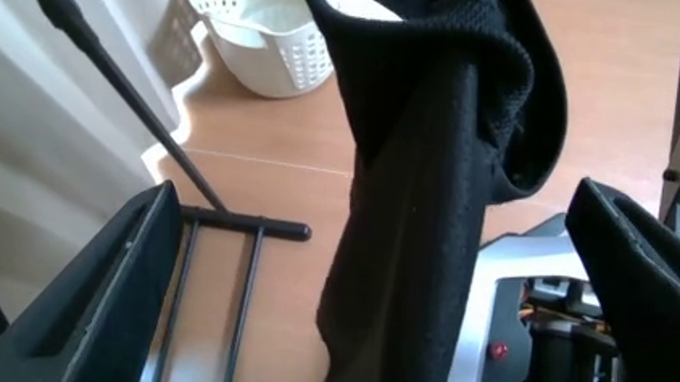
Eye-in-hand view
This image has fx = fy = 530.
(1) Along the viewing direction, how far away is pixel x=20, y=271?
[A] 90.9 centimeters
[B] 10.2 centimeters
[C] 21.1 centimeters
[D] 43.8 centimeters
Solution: [A] 90.9 centimeters
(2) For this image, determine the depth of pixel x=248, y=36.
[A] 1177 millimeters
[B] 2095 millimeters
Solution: [A] 1177 millimeters
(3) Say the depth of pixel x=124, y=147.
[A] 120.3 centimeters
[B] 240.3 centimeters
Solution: [A] 120.3 centimeters
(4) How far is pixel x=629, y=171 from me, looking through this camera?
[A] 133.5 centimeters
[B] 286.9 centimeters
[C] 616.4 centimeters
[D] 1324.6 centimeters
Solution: [A] 133.5 centimeters
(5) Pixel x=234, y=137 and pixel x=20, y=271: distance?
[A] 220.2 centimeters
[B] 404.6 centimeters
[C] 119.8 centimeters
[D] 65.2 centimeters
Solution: [D] 65.2 centimeters
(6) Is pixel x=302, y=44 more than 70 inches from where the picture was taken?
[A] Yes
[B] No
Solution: [B] No
